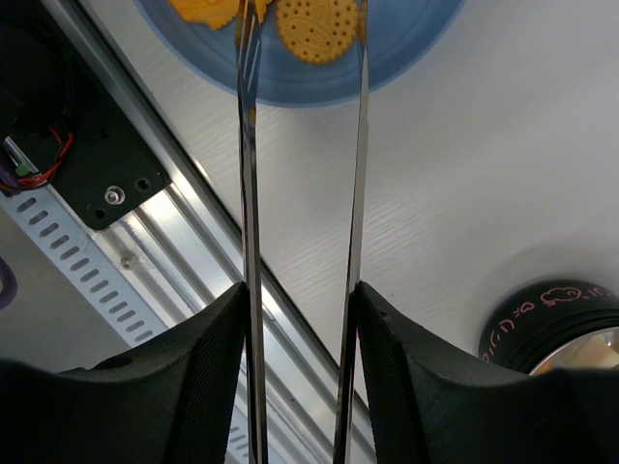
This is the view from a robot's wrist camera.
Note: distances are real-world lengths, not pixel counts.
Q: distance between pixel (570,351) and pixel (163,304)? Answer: approx. 329 millimetres
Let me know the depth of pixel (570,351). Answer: approx. 304 millimetres
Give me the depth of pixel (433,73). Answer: approx. 236 millimetres
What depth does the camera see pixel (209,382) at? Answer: approx. 85 millimetres
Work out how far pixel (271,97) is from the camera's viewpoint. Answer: approx. 221 millimetres
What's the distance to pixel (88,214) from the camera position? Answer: approx. 265 millimetres
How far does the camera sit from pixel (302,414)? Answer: approx. 342 millimetres
